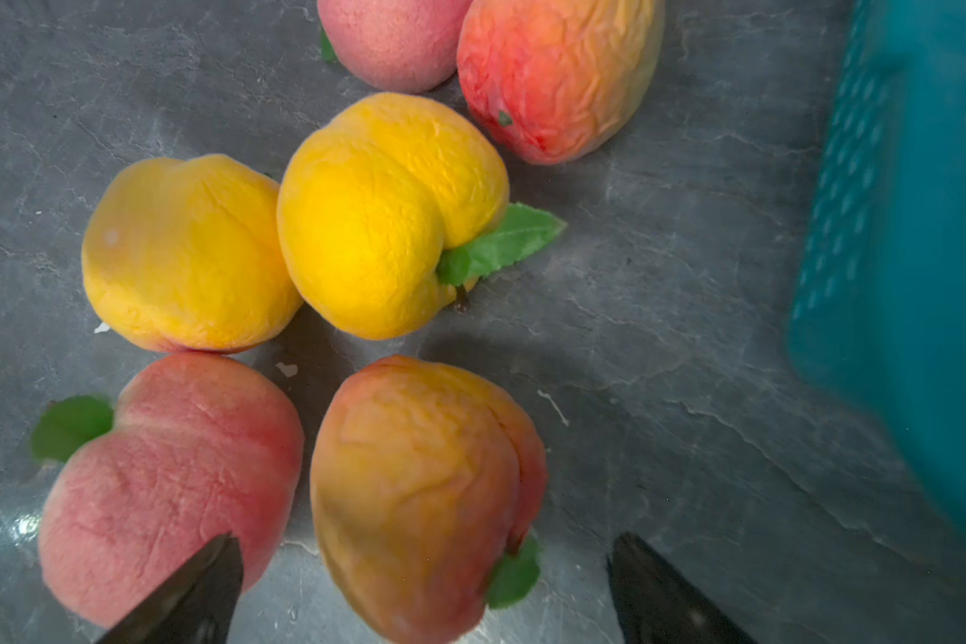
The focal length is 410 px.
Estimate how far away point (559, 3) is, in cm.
11.7
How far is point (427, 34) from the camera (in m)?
0.153
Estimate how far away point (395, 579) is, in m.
0.094
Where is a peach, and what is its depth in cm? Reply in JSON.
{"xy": [193, 470], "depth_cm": 11.8}
